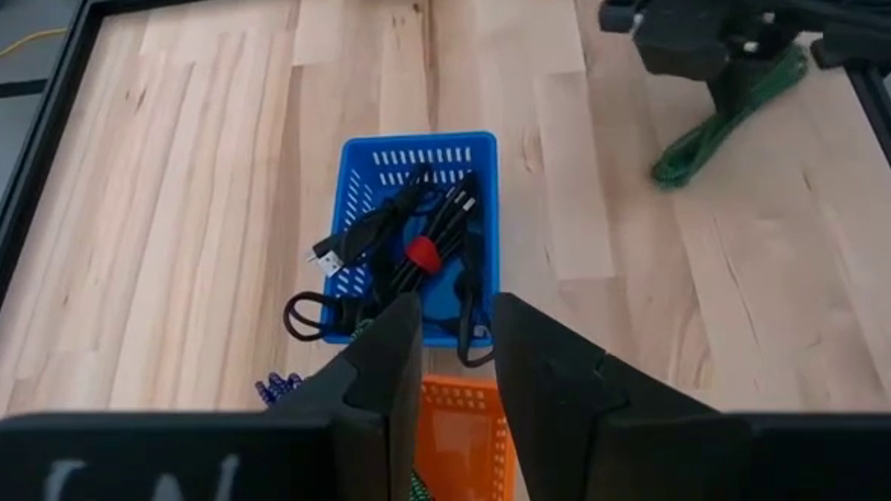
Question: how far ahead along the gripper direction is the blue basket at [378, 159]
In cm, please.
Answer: 28.1

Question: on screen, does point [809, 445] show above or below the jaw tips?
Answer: below

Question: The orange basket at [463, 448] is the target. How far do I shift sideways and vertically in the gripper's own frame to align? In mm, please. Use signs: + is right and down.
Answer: [+21, +184]

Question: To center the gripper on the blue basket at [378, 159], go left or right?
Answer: left

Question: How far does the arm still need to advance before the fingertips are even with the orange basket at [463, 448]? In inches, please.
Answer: 6.1

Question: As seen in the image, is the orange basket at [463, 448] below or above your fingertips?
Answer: below

